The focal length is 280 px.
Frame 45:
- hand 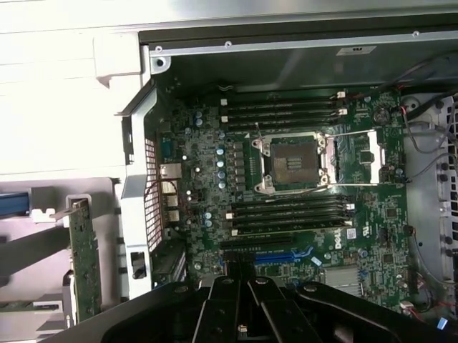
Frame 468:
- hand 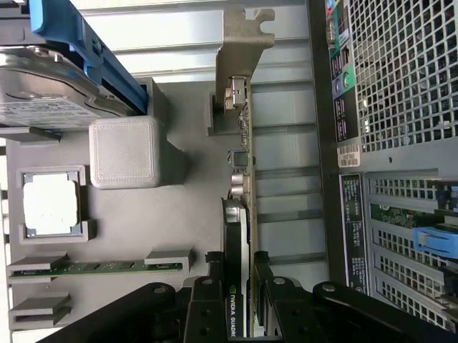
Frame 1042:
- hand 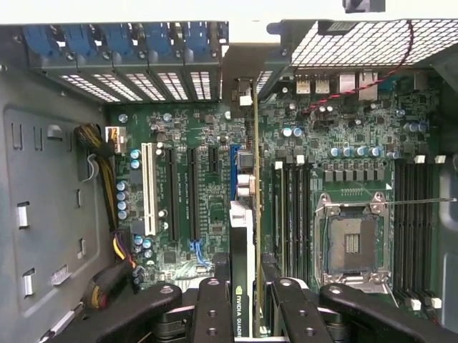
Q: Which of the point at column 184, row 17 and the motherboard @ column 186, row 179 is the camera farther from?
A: The motherboard @ column 186, row 179
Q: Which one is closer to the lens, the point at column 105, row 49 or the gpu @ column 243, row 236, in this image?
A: The gpu @ column 243, row 236
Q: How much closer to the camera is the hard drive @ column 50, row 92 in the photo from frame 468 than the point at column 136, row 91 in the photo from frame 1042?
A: 8.1cm
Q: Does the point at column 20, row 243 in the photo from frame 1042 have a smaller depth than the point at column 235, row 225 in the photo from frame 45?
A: Yes
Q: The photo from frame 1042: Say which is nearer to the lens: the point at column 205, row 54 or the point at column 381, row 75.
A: The point at column 205, row 54
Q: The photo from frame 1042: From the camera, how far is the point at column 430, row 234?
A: About 28.1cm
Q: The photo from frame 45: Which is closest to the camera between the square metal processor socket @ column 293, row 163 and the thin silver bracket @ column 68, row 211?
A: The thin silver bracket
